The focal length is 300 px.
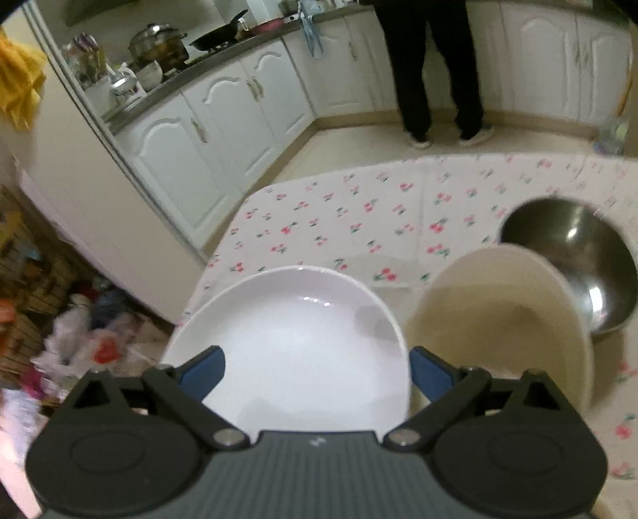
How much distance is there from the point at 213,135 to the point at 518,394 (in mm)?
1258

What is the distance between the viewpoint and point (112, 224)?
0.590 m

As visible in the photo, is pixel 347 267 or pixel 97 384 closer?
pixel 97 384

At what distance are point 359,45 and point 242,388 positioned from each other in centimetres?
163.0

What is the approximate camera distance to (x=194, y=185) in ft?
3.383

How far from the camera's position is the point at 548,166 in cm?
21.0

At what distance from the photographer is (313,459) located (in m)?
0.050

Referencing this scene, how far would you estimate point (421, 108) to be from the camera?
1.145 m

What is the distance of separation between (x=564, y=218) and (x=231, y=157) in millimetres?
1248

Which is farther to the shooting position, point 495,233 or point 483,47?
point 483,47

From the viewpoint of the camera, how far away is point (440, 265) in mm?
191

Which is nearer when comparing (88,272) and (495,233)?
(495,233)

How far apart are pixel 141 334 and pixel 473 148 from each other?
153.4 cm

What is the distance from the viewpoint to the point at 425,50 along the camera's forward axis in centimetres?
98.1

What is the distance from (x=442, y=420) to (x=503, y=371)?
4.04 inches

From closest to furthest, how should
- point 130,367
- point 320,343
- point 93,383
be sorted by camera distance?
point 93,383
point 320,343
point 130,367

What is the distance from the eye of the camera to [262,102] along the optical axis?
4.034ft

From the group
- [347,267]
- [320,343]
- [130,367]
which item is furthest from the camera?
[130,367]

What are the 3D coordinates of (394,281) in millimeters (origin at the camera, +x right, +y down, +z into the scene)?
(49, 1, 196)

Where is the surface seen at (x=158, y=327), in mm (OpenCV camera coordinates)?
(-564, 164, 927)

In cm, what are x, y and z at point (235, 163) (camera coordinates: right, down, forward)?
(-36.5, -50.4, 118.7)

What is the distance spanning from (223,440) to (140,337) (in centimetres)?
100.1

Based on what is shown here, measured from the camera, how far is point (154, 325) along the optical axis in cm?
91.9
